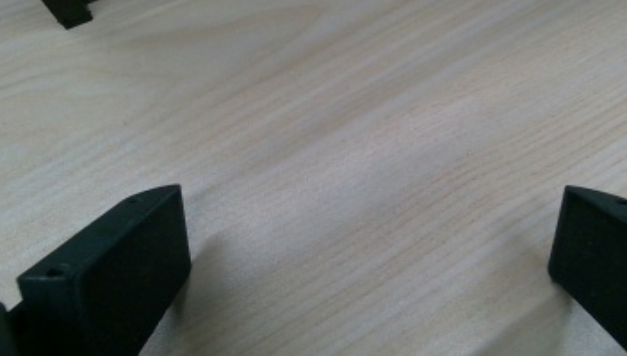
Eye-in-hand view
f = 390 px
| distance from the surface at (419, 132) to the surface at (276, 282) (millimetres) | 77 |
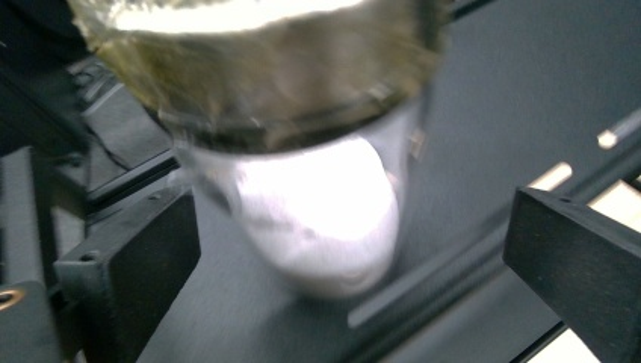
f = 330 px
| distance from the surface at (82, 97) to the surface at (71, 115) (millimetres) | 306 |
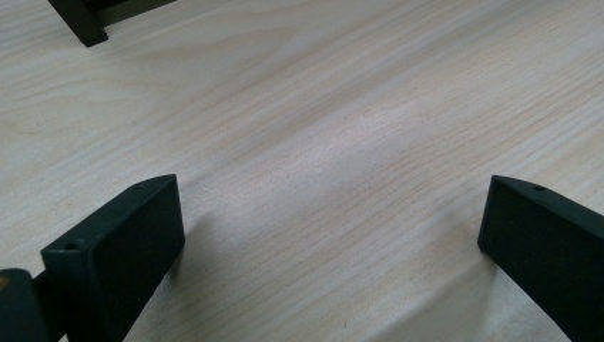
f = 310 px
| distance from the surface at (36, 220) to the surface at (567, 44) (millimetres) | 282 |
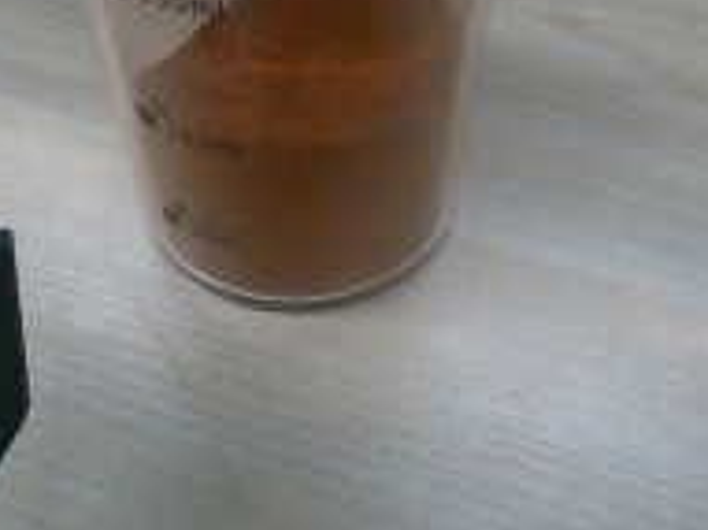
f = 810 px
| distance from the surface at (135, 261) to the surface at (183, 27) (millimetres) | 69 |
